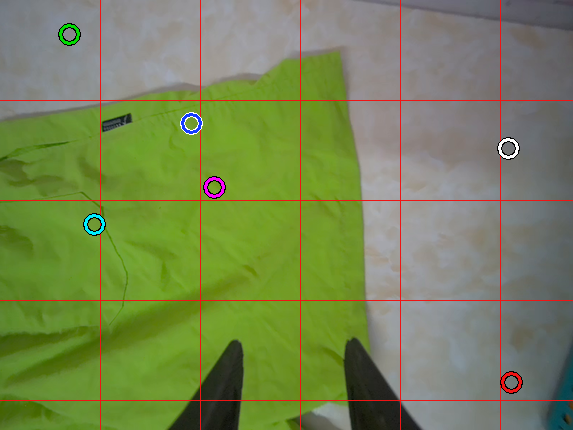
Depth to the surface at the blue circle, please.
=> It's about 23.1 centimeters away.
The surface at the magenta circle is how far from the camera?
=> 23.2 centimeters from the camera.
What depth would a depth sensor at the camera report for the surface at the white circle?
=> Approximately 19.6 centimeters.
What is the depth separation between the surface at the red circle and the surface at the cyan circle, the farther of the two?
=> Something like 5.0 centimeters.
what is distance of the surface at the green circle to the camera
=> Close to 26.4 centimeters.
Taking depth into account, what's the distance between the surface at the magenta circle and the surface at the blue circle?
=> My estimate is 6.1 centimeters.
